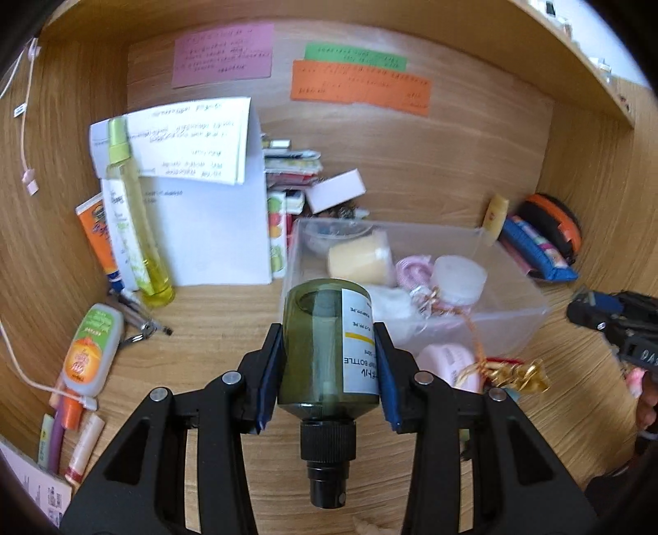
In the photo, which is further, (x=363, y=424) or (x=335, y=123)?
(x=335, y=123)

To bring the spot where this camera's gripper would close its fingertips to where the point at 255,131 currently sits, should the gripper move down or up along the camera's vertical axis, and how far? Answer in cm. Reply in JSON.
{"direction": "up", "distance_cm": 15.1}

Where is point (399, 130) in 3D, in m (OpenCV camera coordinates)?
(0.109, -0.208, 0.339)

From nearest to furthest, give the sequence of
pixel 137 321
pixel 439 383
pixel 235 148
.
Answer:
pixel 439 383 < pixel 235 148 < pixel 137 321

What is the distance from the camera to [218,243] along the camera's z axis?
10.62 inches

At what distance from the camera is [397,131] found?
34.0cm

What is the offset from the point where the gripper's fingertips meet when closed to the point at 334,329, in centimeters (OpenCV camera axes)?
(0.2, -1.1, -4.0)

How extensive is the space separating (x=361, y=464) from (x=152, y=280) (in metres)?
0.276

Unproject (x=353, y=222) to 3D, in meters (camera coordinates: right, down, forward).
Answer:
(0.029, -0.052, 0.296)

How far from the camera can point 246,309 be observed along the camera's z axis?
27.1 cm

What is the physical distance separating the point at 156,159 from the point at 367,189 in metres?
0.307

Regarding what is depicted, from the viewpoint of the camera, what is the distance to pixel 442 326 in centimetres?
17.5

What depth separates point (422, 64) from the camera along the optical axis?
27.2cm

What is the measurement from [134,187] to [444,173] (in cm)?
44.9

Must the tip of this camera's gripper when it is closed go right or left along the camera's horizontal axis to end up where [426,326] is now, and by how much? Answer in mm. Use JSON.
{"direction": "right", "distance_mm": 73}

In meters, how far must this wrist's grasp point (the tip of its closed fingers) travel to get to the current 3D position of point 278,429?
0.107

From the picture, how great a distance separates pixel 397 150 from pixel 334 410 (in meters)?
0.378

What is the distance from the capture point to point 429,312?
23.1cm

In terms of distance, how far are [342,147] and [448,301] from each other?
0.852 feet

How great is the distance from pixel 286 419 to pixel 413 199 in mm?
379

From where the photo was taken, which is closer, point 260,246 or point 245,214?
point 245,214

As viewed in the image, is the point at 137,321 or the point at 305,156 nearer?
the point at 137,321

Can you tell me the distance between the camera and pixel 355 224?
0.297m

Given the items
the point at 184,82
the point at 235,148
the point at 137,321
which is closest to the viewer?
the point at 235,148

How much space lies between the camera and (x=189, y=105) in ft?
0.494

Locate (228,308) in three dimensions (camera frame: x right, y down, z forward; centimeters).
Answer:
(-11.4, 4.9, 26.9)

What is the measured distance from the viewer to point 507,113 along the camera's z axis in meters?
0.318
